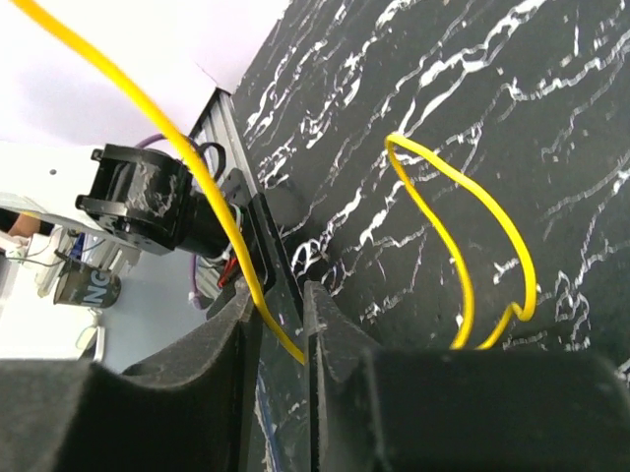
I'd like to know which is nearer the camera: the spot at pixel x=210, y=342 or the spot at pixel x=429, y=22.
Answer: the spot at pixel x=210, y=342
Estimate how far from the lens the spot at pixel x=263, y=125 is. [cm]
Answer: 50.5 centimeters
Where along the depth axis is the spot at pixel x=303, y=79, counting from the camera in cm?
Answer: 46.4 centimeters
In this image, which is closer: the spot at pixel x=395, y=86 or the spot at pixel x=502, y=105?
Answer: the spot at pixel x=502, y=105
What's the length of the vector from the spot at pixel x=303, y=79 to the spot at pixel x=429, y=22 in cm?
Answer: 17.0 centimeters
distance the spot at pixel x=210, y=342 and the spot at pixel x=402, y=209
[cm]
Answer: 21.6 centimeters
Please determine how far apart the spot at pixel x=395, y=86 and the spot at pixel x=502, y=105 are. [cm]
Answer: 10.5 centimeters
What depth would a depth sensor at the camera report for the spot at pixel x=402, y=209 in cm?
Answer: 28.5 centimeters
